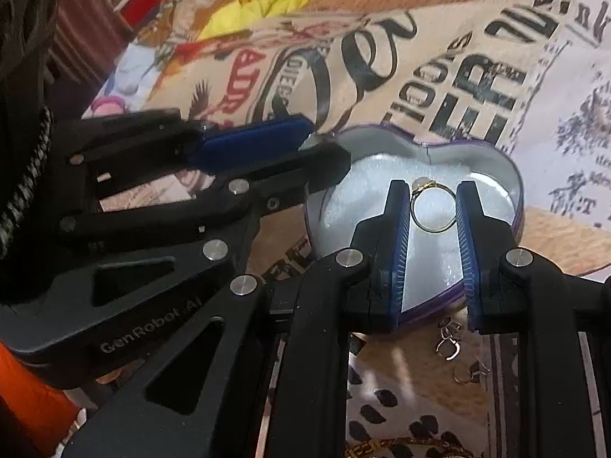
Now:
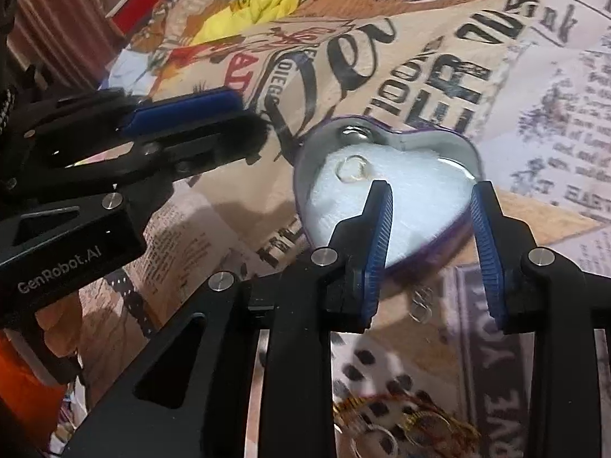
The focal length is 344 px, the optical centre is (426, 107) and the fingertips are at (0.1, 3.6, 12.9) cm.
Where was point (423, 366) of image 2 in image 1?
[450, 406]
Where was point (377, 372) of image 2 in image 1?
[400, 414]
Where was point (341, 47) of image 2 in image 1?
[356, 44]
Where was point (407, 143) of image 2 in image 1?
[434, 156]
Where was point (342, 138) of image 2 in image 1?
[361, 149]
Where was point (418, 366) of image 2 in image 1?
[445, 405]
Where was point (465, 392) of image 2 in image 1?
[496, 434]
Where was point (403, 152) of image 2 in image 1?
[429, 165]
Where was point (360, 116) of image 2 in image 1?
[380, 124]
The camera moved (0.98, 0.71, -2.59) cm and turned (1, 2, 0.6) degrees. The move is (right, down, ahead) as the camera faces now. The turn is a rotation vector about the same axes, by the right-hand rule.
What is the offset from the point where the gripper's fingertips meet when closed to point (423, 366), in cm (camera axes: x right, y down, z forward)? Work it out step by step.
Same point in image 1: (450, 406)
Lens distortion: too large to triangulate
Depth by eye ≈ 12.9 cm
Right of the camera ≈ -0.1 cm
Down from the camera ≈ 12.3 cm
From the fingertips = (right, down, depth) - fingertips = (-0.1, 12.3, 12.9) - (0.1, 3.6, 12.9) = (-0.2, 8.7, 0.0) cm
Between the fingers? no
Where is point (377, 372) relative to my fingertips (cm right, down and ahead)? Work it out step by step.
Same point in image 1: (400, 414)
Lens distortion: too large to triangulate
Depth by eye ≈ 12.5 cm
Right of the camera ≈ -2.3 cm
Down from the camera ≈ 12.5 cm
From the fingertips = (right, down, depth) - fingertips = (-2.3, 12.5, 12.5) - (0.1, 3.6, 12.9) = (-2.4, 8.9, -0.4) cm
Between the fingers? no
